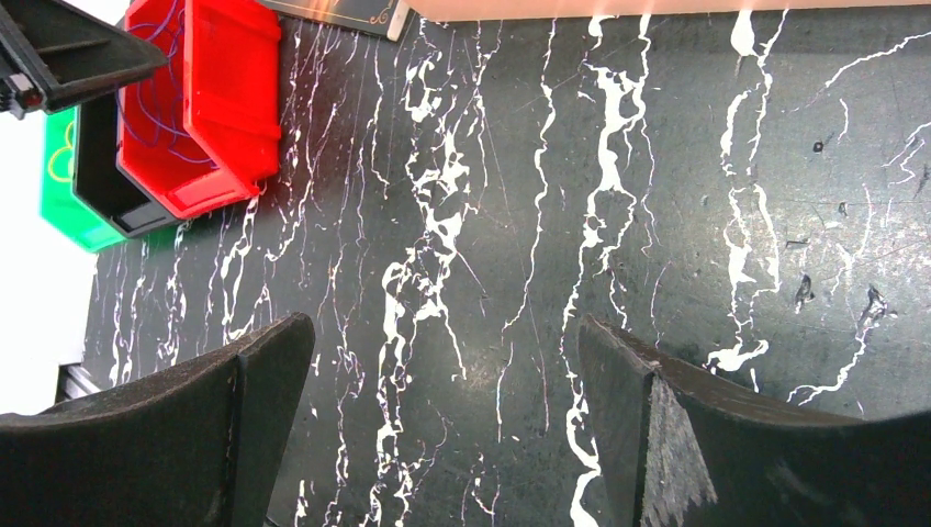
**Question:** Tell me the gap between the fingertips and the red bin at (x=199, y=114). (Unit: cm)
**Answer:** about 28.7 centimetres

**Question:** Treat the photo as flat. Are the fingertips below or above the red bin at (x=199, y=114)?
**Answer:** below

